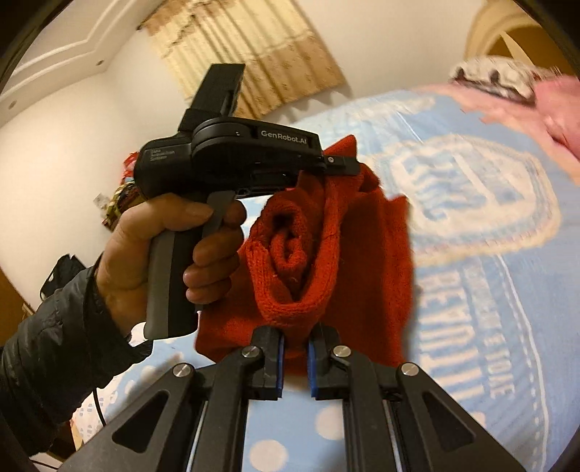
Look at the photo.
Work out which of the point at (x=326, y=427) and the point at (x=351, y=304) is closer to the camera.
the point at (x=326, y=427)
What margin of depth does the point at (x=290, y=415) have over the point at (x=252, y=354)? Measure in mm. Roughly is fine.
70 mm
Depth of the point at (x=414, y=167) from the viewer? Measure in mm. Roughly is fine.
322 mm
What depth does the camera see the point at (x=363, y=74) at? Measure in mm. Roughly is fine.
1443 mm
